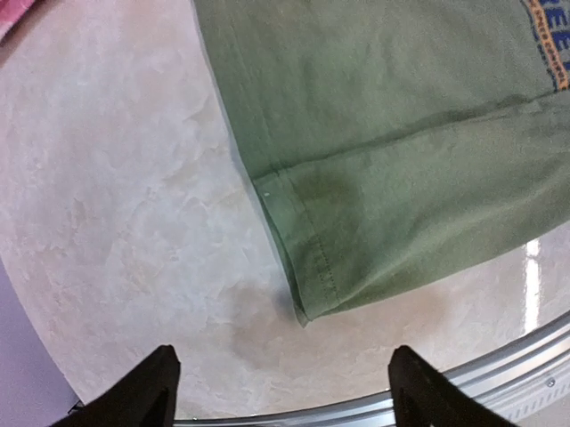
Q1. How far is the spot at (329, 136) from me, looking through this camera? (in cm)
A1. 18.2 centimeters.

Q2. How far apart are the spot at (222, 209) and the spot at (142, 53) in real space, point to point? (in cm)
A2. 13.2 centimeters.

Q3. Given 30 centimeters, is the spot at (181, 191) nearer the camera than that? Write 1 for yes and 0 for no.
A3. 1

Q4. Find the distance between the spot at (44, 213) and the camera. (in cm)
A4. 22.7 centimeters.

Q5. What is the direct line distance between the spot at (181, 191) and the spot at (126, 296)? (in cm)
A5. 11.1 centimeters.

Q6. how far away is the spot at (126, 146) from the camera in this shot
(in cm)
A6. 20.3 centimeters.

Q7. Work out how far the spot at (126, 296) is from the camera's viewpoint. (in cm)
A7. 23.1 centimeters.

